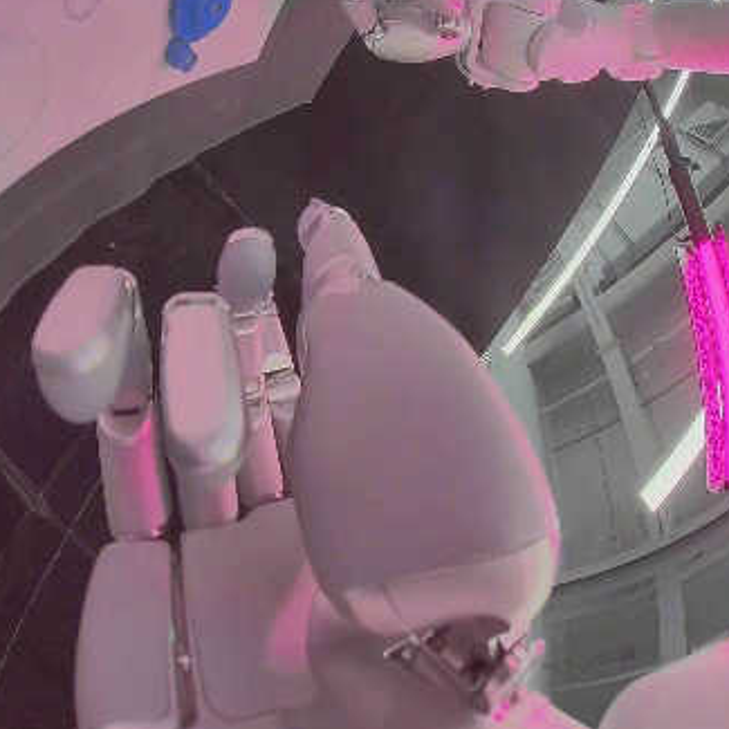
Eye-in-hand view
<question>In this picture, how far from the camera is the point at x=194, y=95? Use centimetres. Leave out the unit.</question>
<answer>22.8</answer>
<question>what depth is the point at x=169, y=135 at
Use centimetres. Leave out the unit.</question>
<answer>23.7</answer>
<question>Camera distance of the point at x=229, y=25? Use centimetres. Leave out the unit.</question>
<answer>18.9</answer>
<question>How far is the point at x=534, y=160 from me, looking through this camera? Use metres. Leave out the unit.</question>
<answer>0.786</answer>
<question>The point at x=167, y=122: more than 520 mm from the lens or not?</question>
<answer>No.</answer>
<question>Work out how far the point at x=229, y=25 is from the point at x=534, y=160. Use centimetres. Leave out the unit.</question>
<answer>93.5</answer>
